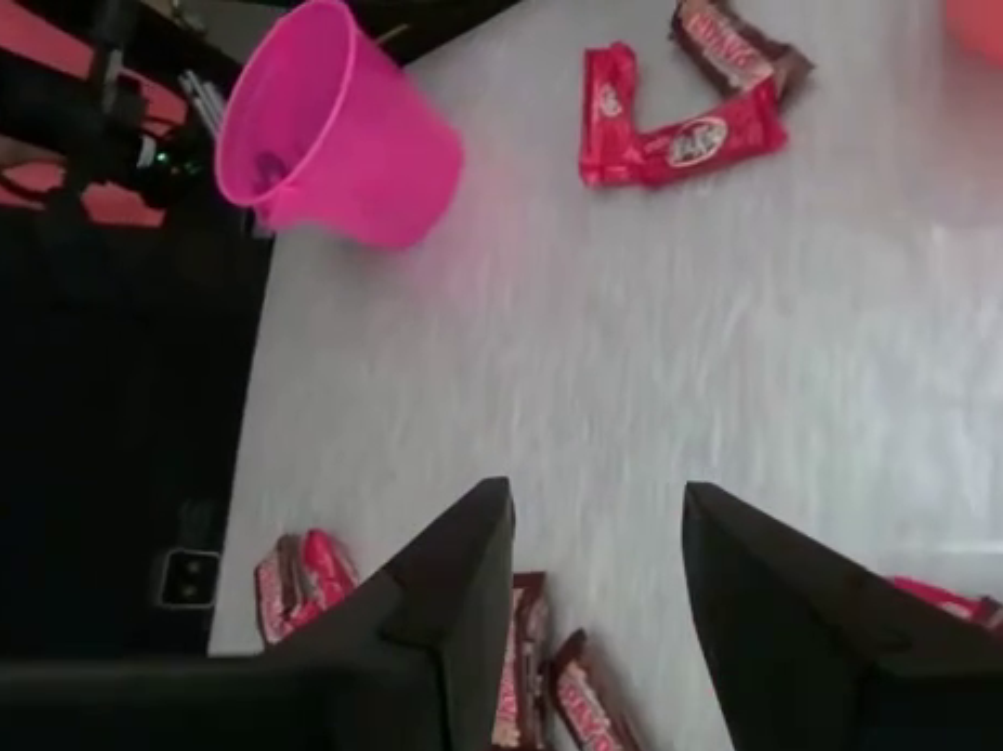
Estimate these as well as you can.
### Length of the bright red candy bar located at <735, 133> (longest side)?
about 7.4 centimetres

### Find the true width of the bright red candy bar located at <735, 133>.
about 2.9 centimetres

